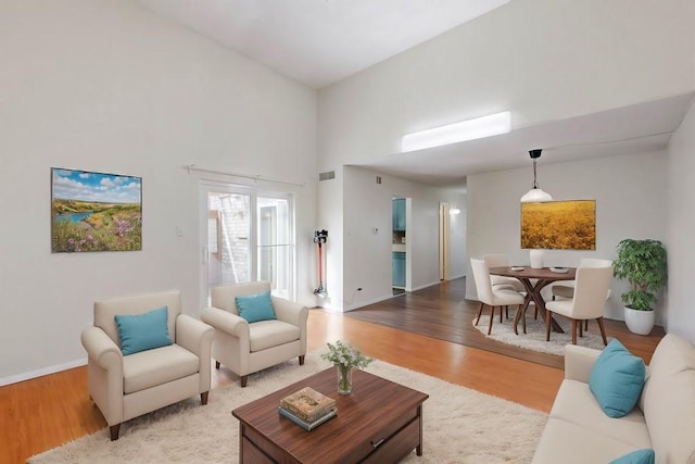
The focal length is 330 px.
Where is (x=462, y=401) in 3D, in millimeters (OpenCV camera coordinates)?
(945, 1397, 2707)

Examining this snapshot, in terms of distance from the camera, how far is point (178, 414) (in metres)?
2.53

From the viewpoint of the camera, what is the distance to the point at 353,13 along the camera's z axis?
4.02 m

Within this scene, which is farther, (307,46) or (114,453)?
(307,46)

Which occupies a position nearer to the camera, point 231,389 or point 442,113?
point 231,389

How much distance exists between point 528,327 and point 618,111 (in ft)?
9.70

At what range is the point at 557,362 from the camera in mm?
3510

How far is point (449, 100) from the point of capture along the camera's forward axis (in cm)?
437

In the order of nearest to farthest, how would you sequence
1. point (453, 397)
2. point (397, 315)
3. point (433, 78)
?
point (453, 397)
point (433, 78)
point (397, 315)

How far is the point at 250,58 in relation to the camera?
5.09 metres

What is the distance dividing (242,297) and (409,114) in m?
3.39

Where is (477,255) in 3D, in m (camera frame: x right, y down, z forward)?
(2.64, 0.49, 6.68)

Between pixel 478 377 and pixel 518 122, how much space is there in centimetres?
283

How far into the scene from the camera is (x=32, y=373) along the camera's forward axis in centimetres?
326

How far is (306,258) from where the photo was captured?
605 centimetres

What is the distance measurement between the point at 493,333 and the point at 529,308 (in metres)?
1.98

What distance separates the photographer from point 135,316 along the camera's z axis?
9.08 ft

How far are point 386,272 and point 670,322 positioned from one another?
423 cm

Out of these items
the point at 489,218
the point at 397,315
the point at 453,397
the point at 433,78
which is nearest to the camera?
the point at 453,397

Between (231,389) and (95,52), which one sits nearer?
(231,389)

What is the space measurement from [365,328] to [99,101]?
14.2 ft

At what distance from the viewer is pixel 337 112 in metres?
5.85

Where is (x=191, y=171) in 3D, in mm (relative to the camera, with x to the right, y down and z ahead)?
(-2114, -825, 4453)
